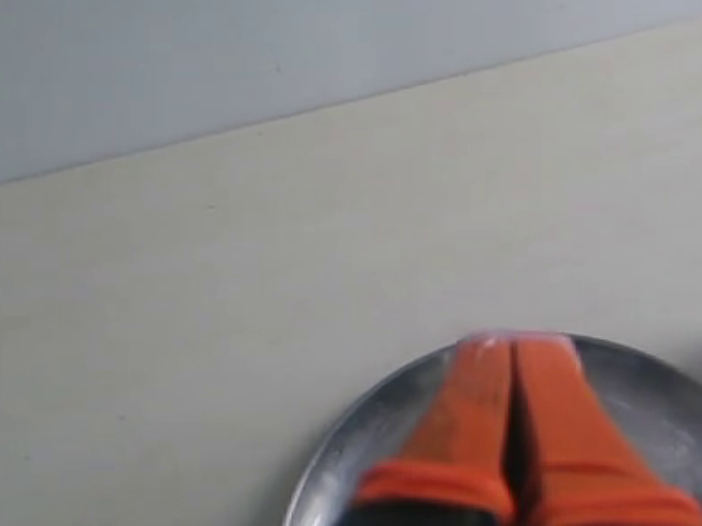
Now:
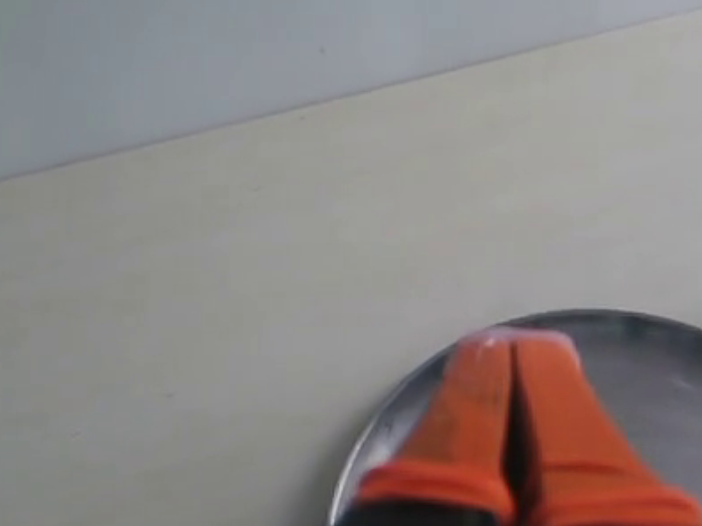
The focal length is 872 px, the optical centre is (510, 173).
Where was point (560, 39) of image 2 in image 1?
[512, 59]
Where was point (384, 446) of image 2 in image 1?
[332, 469]
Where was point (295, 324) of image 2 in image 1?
[245, 345]
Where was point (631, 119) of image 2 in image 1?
[580, 141]
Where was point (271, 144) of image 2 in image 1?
[222, 161]
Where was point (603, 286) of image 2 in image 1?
[549, 308]
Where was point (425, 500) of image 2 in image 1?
on the gripper
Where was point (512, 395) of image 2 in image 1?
on the gripper
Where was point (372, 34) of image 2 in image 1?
[326, 52]
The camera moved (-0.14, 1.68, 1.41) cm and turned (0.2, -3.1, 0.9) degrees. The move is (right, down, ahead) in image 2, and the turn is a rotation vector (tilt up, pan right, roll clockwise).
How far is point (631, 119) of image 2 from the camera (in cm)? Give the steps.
In image 1: (580, 141)
Lens distortion: small
Without the rotation = (580, 141) rotated by (-0.2, 3.1, -0.9) degrees = (627, 142)
Disparity in y = 142 − 119 = 23 px
Pixels from centre = 142 − 173 = -31 px
Depth = (focal length × move down − pixels from centre × move ahead) / disparity = (872 × 1.68 − (-31) × 1.41) / 23 = (1464.96 − (-43.71)) / 23 = 1508.67 / 23 = 65.6 cm
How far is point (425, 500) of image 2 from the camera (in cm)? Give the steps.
In image 1: it moves with the camera, so can't triangulate
Depth ≈ 7.7 cm
